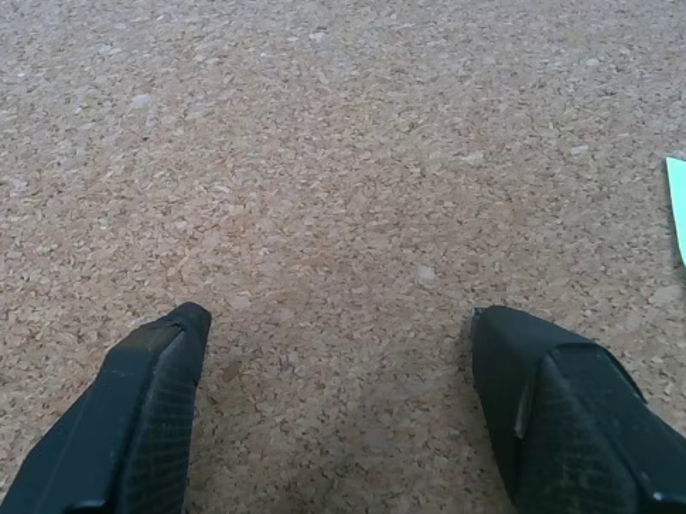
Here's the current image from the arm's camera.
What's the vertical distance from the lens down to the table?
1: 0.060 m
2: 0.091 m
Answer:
2: 0.091 m
